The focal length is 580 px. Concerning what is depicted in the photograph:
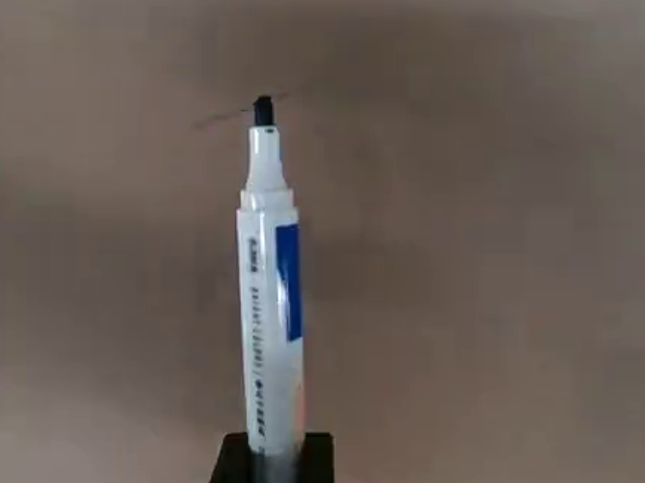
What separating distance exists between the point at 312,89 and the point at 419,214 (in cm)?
6.9

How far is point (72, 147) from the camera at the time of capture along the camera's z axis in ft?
0.941

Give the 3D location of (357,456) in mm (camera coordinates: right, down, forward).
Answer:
(18, 114, 302)

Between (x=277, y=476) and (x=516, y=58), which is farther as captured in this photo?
(x=516, y=58)

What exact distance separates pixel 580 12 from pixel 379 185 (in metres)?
0.096

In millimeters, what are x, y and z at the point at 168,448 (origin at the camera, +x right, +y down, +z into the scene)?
(-93, 125, 343)

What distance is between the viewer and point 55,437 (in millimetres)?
373

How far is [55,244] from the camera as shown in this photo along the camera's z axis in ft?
1.024

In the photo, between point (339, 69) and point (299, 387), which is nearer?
point (299, 387)

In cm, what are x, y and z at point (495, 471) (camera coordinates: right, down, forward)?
(8.5, 11.3, 28.0)

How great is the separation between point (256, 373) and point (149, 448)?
0.255 metres

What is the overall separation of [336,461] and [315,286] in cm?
10.4

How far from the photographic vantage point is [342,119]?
24.1 cm

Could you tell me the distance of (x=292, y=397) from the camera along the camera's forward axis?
0.132 meters

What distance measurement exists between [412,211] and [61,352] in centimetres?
23.2

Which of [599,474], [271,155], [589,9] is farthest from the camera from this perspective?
[599,474]

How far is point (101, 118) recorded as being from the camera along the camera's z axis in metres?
0.275

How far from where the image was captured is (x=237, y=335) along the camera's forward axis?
29.7 cm

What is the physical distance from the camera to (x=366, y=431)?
29.5 cm

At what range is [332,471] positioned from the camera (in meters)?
0.126

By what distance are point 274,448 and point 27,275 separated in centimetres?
25.4

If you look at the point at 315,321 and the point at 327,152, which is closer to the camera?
the point at 327,152

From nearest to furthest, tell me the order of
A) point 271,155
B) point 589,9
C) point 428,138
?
1. point 271,155
2. point 589,9
3. point 428,138
